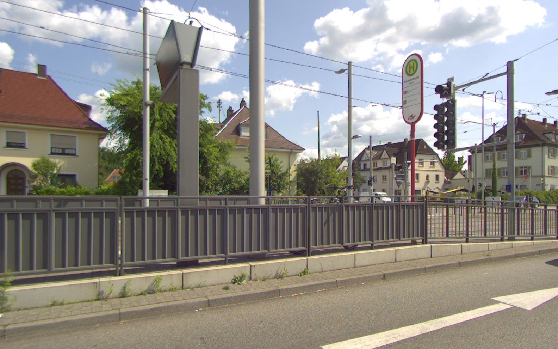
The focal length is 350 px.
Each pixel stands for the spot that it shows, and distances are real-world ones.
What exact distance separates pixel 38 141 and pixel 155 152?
29.0ft

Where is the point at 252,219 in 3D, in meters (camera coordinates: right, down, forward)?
(-0.41, 0.65, 5.28)

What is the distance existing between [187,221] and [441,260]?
476 cm

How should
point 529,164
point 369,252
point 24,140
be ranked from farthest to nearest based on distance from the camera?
1. point 529,164
2. point 24,140
3. point 369,252

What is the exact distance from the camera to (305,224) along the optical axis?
225 inches

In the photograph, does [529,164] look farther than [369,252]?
Yes

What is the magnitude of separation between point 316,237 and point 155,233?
8.61ft

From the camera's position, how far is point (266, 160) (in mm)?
31603

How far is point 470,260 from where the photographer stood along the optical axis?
6845 mm

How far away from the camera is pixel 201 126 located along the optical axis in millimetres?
28328

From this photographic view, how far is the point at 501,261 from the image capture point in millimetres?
6885

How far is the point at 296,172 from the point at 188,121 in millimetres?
32879

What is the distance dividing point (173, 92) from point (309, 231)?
9.67 ft

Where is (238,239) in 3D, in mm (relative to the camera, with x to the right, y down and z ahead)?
(-609, 940, 5213)

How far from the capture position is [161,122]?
29200mm

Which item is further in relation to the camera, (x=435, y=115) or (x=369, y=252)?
(x=435, y=115)

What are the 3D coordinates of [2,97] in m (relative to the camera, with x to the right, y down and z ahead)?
(-20.67, -5.52, 26.72)

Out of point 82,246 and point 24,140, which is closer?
point 82,246

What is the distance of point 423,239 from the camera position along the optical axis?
721cm

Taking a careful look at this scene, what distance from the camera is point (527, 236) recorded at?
9107 millimetres

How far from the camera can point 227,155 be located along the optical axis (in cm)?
2983

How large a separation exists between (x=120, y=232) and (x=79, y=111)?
2868 cm

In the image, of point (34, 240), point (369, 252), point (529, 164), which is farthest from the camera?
point (529, 164)
